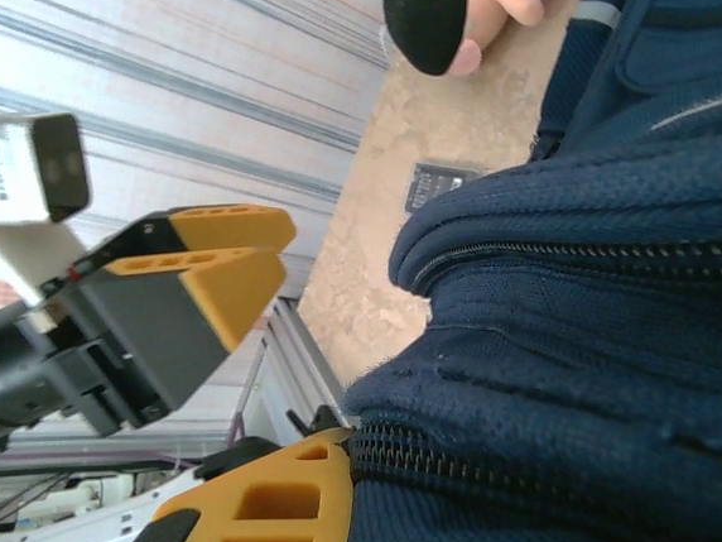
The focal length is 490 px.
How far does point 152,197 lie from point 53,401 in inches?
17.93

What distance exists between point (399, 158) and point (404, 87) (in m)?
0.082

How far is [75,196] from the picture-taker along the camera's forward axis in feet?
0.684

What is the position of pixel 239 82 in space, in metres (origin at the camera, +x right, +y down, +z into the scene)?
(-0.144, -0.223, 0.586)

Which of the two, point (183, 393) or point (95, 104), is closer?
point (183, 393)

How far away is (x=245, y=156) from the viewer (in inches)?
24.87

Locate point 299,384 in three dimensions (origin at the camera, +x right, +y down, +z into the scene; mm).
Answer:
(-80, 148, 646)

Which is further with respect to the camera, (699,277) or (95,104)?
(95,104)

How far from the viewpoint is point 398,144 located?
540 millimetres

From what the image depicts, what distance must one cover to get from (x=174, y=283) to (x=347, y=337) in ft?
1.335

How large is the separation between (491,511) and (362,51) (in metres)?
0.640

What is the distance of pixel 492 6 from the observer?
1.329 ft

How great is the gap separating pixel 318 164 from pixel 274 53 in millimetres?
151

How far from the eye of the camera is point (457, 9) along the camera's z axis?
394 millimetres

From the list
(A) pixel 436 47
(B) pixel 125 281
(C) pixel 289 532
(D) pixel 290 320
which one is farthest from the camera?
(D) pixel 290 320

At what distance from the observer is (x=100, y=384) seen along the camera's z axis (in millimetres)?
180

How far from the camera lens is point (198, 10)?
0.534m

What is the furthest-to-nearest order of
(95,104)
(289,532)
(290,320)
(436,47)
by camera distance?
1. (290,320)
2. (95,104)
3. (436,47)
4. (289,532)

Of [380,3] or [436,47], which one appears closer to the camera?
[436,47]

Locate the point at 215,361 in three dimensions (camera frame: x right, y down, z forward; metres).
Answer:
(-0.052, 0.032, 0.177)

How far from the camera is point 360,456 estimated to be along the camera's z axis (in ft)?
0.246

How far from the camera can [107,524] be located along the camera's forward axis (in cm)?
41.9

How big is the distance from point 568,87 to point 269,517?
30.4 centimetres
